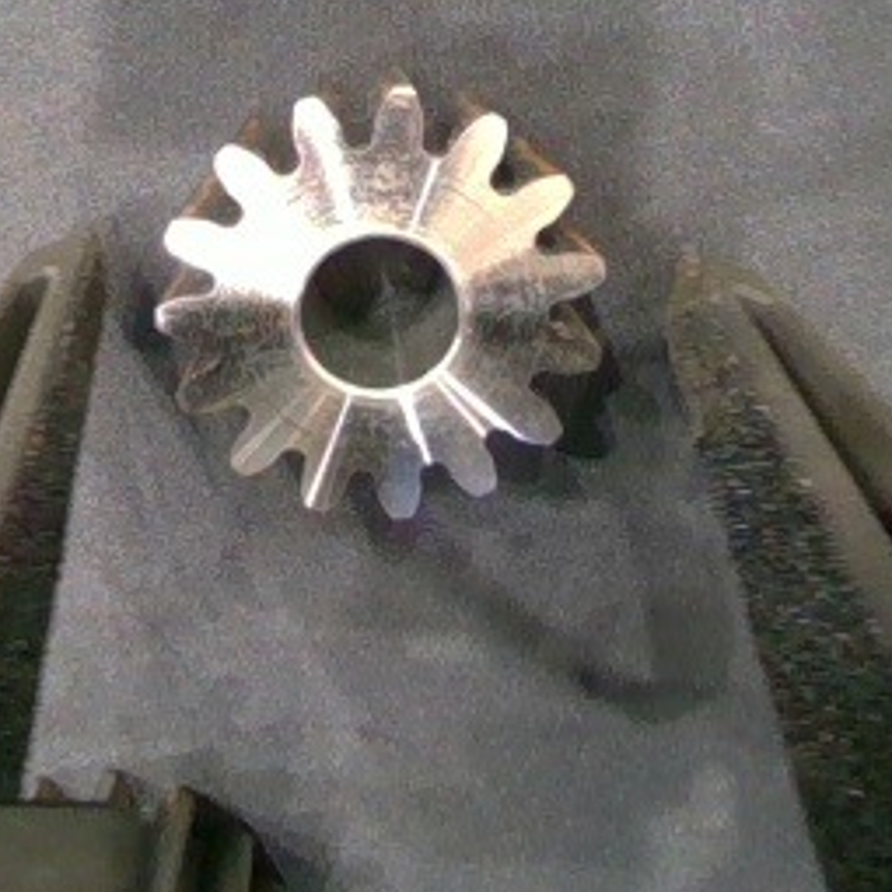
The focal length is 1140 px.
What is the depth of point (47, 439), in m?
0.093
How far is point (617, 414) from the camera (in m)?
0.137
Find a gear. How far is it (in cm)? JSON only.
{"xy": [379, 323], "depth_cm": 11.8}
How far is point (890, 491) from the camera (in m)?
0.091
